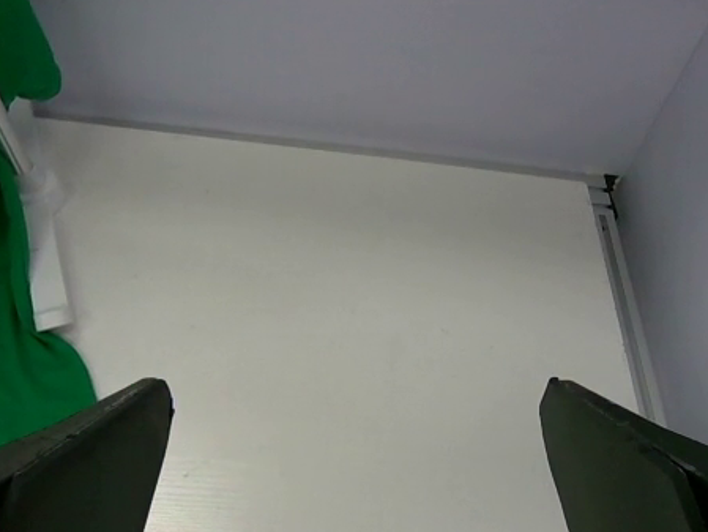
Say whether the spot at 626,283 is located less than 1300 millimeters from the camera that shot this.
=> Yes
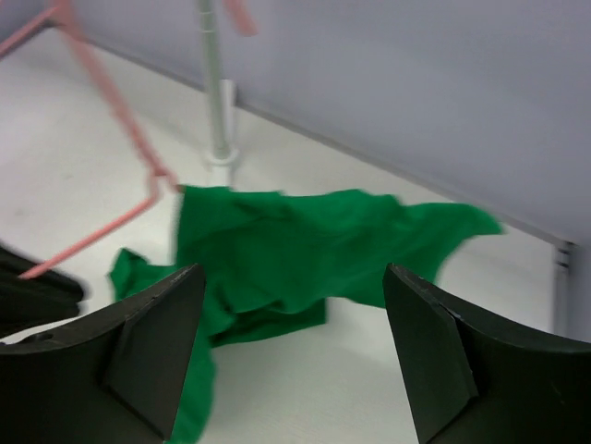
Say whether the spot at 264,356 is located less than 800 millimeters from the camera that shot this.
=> Yes
